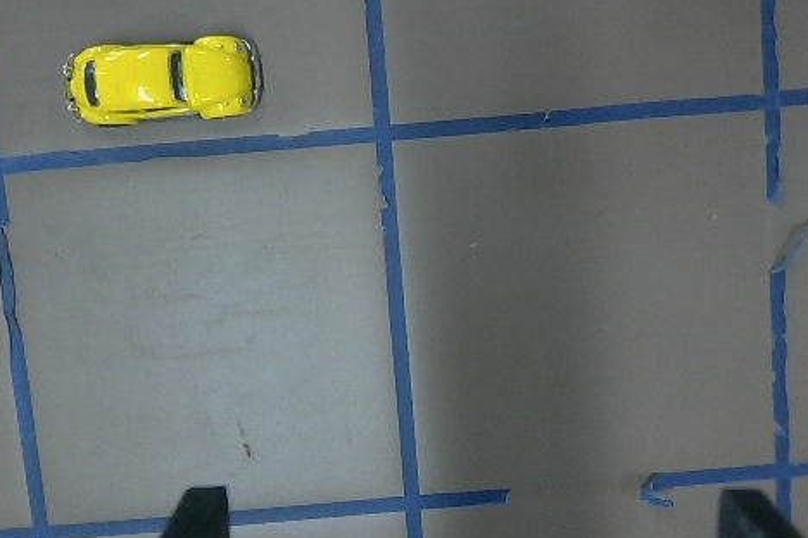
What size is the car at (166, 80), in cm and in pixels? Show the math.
True size ≈ 11.2 cm
Opposite edges: (66, 89), (260, 73)
Apparent size = √((260 - 66)² + (89 - 73)²) = 195 px
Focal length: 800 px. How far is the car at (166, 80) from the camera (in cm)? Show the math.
Distance from the camera = focal length × true size / apparent size = 800 × 11.2 / 195 = 45.9 cm
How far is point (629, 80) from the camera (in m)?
0.492
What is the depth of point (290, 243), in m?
0.501
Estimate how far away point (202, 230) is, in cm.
49.9
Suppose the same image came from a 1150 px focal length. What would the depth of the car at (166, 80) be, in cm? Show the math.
Distance from the camera = focal length × true size / apparent size = 1150 × 11.2 / 195 = 66.1 cm
